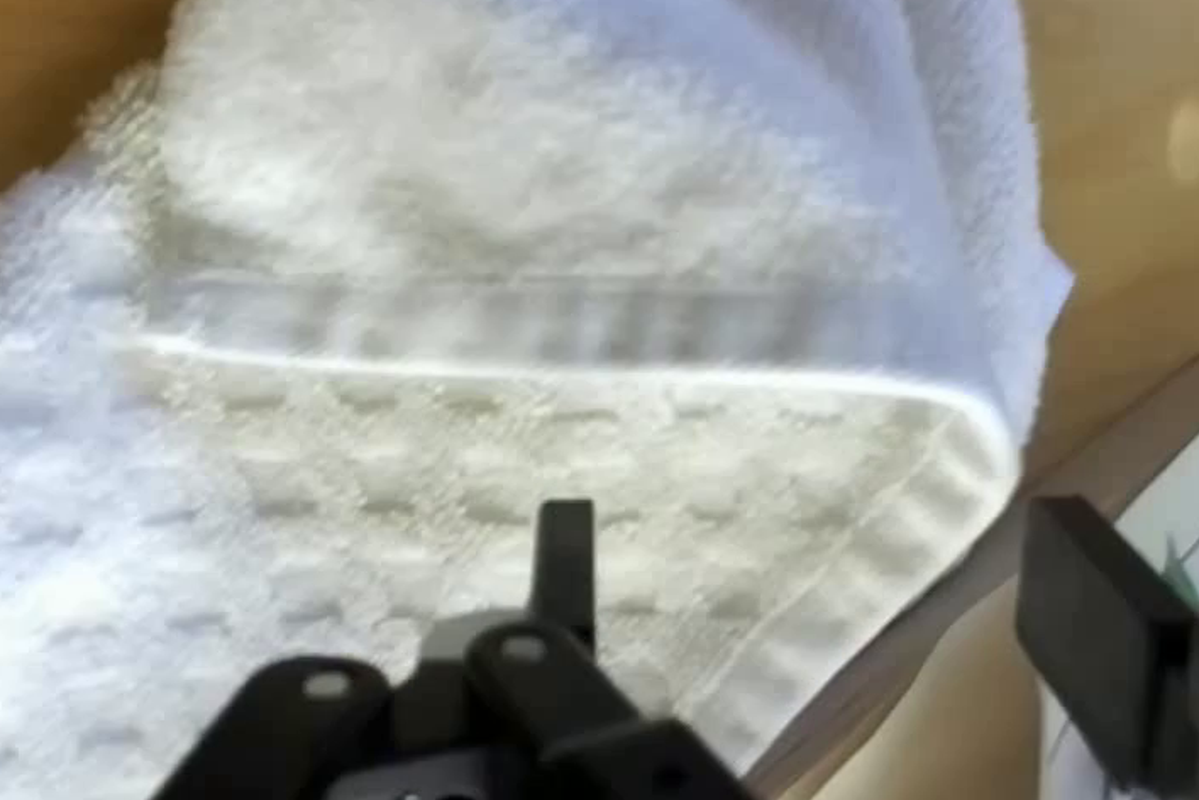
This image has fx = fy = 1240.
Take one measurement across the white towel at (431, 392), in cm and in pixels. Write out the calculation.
True span ≈ 14.7 cm
Opposite edges: (88, 125), (817, 692)
Span in pixels = sqrt((817 - 88)^2 + (692 - 125)^2) = 924 px
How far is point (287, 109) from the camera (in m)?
0.176
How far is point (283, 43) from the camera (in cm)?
17.2
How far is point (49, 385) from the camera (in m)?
0.188
